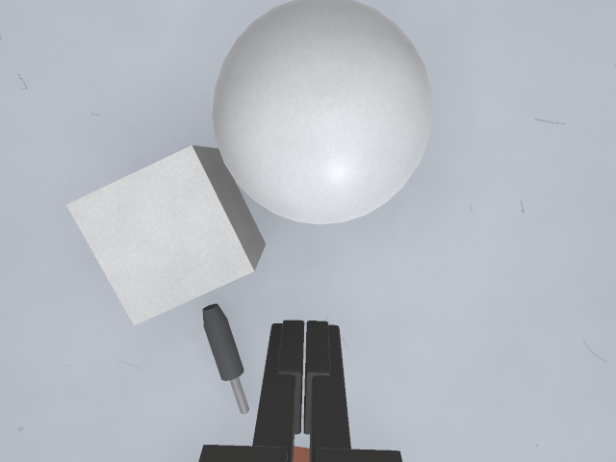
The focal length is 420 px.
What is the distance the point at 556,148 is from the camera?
168mm

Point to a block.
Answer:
[170, 231]

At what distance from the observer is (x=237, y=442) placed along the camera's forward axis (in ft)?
0.616

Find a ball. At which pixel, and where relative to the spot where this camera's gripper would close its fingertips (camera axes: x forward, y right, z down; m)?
(322, 110), offset (-0.061, 0.005, -0.073)

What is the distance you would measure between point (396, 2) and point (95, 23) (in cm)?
11.3

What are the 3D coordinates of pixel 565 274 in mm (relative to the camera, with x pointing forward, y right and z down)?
(177, 108, 18)

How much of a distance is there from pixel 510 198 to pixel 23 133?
0.637 feet

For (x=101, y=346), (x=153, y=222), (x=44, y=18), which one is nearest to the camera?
(x=153, y=222)

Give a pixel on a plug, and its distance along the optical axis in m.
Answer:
(224, 351), 0.170 m

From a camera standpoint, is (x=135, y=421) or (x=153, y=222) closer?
(x=153, y=222)

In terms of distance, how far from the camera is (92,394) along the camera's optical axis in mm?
183

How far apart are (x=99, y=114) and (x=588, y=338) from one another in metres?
0.222

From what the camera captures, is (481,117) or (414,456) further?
(414,456)

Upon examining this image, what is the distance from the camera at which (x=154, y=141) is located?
0.166 meters

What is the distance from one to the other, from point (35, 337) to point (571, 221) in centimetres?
22.8

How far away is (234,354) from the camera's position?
0.566ft

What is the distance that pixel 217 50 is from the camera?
16.0 centimetres

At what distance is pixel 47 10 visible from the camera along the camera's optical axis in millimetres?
157

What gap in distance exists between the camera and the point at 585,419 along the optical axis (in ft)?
0.618

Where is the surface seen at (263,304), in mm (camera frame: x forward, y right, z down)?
(177, -19, 31)
